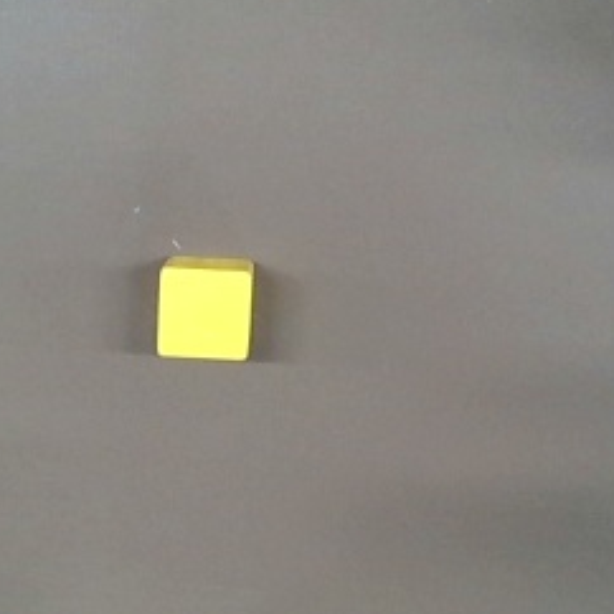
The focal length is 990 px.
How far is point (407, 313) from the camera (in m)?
0.580
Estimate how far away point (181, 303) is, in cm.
53.0
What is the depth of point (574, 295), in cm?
57.5
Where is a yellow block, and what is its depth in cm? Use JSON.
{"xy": [206, 295], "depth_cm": 52.9}
